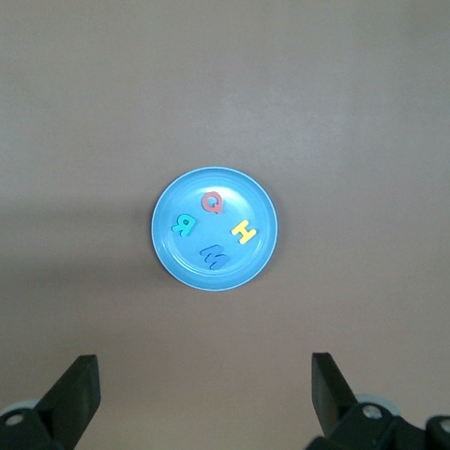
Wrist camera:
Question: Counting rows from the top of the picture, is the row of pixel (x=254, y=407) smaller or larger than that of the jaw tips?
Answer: larger

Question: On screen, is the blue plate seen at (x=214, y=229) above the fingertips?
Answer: yes

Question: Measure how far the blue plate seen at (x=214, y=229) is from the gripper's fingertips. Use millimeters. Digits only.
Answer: 429

